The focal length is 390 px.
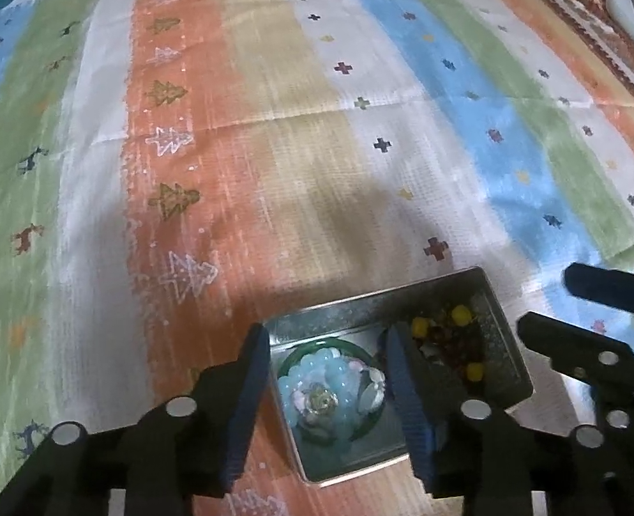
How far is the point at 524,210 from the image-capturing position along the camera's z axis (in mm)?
340

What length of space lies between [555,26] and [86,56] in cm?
82.2

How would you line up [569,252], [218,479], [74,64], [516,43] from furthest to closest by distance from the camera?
[516,43] > [74,64] > [569,252] > [218,479]

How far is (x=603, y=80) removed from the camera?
20.63 inches

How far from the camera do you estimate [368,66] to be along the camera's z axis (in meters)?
0.402

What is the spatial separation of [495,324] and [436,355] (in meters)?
0.052

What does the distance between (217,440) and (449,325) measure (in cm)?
21.8

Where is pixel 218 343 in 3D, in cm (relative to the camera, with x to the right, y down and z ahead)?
(-6.5, 5.6, 24.9)

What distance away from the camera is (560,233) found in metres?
0.332

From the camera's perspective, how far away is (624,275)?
141 millimetres

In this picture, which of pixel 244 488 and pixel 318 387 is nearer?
pixel 244 488

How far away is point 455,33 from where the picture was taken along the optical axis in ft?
1.555

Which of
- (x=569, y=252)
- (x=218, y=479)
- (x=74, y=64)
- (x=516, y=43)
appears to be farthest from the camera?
(x=516, y=43)

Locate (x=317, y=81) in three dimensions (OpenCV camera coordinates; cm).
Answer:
(0.0, -18.3, 38.1)

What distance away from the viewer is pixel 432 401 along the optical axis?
84 millimetres

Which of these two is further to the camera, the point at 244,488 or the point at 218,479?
the point at 244,488

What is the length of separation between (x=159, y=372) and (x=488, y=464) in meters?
0.218

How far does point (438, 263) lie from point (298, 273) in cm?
11.2

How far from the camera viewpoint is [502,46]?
1.593ft

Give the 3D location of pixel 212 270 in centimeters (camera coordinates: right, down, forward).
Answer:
(-7.4, 0.9, 27.0)

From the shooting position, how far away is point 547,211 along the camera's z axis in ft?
1.127

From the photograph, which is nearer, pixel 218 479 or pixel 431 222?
pixel 218 479

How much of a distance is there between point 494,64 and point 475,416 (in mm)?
523
